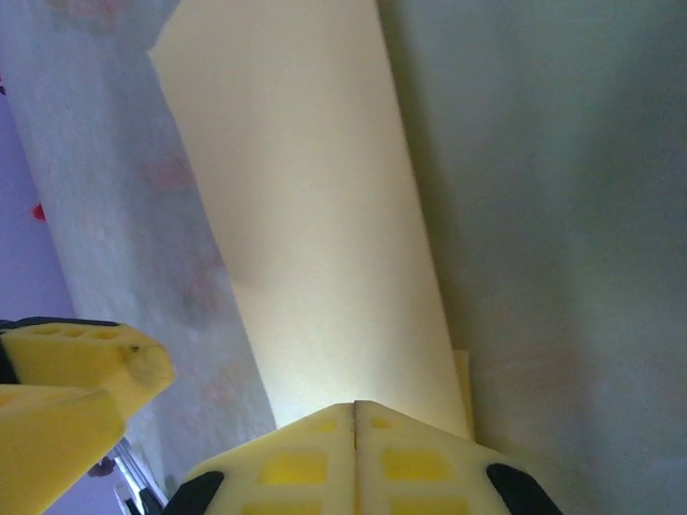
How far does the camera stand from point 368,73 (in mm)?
84

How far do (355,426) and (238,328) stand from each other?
3.87 inches

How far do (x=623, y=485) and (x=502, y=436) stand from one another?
0.021 m

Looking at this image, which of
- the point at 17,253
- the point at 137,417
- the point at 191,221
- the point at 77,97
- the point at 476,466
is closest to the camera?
the point at 476,466

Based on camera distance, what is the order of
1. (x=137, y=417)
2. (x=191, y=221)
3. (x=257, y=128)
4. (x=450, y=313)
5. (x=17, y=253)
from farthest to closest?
(x=17, y=253), (x=137, y=417), (x=191, y=221), (x=257, y=128), (x=450, y=313)

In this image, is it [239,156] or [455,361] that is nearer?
[455,361]

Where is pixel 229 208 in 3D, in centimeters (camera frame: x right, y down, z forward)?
(-4.0, -1.7, 14.4)

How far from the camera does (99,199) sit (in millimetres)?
282

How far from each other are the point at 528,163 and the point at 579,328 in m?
0.027

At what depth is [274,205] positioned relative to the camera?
0.122 m

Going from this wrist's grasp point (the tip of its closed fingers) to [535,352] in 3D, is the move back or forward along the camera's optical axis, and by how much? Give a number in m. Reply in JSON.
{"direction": "back", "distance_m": 0.020}

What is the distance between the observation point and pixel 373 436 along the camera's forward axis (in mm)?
74

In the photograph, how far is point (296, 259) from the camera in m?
0.121

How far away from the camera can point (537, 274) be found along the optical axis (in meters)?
0.069

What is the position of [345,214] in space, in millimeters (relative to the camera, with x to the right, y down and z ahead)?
(0, -11, 100)

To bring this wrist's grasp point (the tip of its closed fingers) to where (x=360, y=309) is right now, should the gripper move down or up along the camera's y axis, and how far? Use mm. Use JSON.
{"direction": "up", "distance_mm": 24}

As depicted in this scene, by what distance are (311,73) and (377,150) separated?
0.026m

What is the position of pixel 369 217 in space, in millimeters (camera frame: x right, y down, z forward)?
(5, -9, 95)

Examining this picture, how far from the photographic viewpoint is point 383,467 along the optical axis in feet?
0.214

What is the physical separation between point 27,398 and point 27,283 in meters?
0.589

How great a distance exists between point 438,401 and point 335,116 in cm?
6.8

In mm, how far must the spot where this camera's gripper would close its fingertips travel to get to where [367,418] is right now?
13

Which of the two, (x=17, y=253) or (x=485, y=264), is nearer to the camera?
(x=485, y=264)

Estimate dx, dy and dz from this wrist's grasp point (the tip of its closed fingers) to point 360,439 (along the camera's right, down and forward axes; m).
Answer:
(0.001, -0.005, -0.020)

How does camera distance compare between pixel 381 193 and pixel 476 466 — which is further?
pixel 381 193

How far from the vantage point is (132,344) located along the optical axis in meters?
0.157

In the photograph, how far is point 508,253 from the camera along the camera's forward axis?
0.072 meters
